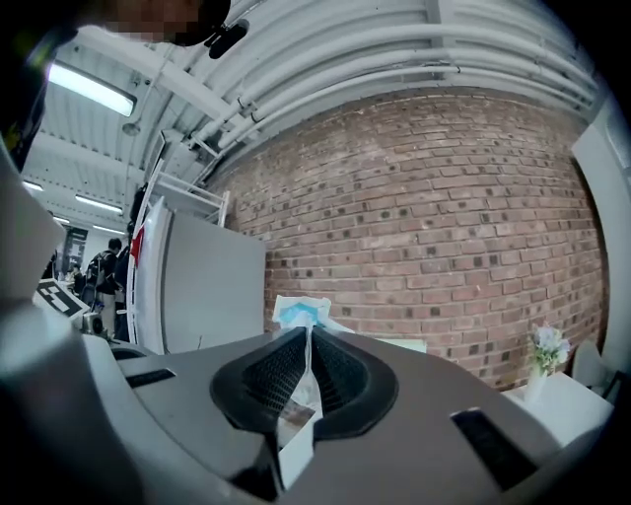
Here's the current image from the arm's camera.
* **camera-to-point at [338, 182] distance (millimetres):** 731
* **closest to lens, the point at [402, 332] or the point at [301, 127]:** point at [402, 332]
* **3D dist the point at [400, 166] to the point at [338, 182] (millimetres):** 319
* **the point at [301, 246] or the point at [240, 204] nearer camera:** point at [301, 246]
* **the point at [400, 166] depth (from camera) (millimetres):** 596
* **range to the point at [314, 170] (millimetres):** 815
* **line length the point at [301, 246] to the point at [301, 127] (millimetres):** 946
